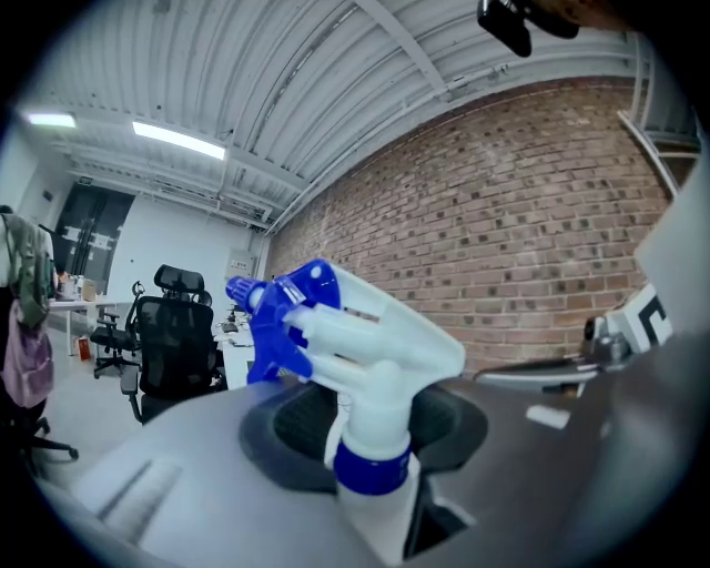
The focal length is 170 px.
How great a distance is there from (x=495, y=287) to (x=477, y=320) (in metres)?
0.15

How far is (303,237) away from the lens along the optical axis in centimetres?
192.1

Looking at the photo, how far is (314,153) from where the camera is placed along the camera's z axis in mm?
1662

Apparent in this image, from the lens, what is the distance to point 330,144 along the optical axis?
1539mm

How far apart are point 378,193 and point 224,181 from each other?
2.33 metres

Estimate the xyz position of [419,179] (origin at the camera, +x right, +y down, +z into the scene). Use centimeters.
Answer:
(38.9, -64.6, 89.6)

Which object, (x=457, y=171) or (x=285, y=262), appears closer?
(x=457, y=171)

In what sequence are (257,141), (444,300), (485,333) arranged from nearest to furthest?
(485,333) → (444,300) → (257,141)

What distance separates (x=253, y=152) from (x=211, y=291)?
90.60 inches

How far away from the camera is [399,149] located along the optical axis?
1062 mm

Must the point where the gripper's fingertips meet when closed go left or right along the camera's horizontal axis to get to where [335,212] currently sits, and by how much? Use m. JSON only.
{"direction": "left", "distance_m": 0.206}

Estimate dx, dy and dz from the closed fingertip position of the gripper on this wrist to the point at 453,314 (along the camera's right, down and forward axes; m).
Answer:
(0.403, 0.077, 0.540)

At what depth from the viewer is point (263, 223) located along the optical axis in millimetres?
2783

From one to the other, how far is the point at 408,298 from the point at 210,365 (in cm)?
143.7

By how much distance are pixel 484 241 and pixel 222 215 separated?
149.36 inches

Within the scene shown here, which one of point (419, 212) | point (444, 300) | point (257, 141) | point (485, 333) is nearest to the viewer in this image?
point (485, 333)

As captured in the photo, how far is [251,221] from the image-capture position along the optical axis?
2.64m

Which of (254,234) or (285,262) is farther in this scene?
(254,234)

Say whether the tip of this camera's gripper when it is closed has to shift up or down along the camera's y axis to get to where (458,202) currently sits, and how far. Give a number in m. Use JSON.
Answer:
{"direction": "up", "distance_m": 0.458}

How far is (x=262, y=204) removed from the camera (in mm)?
2391

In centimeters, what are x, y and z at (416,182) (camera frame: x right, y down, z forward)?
(37.0, -62.7, 90.9)

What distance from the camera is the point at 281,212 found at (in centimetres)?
275.8

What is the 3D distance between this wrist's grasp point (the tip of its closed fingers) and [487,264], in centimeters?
72.4

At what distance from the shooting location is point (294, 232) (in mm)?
2188

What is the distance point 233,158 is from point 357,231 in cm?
179.7

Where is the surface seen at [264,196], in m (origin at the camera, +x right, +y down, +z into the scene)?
(-1.527, -1.448, 2.395)

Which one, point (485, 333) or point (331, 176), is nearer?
point (485, 333)
